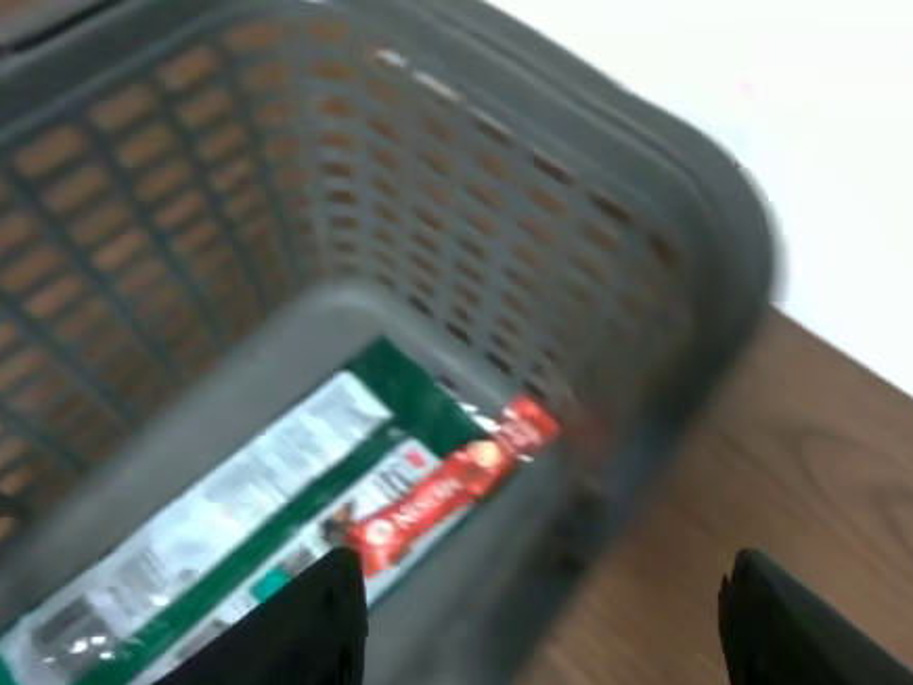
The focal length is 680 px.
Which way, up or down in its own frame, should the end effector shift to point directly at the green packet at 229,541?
down
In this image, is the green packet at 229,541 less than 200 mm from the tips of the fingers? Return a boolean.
false
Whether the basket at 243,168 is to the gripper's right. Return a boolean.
false
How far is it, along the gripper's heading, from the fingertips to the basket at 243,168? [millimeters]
312
